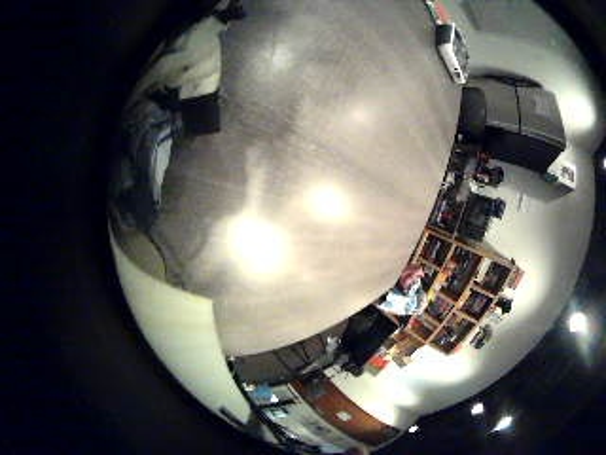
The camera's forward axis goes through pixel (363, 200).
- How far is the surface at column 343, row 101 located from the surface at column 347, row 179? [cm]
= 8.7
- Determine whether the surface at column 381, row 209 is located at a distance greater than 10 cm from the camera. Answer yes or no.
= Yes.
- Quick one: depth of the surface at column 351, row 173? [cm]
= 16.8
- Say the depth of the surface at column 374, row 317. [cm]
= 154.7
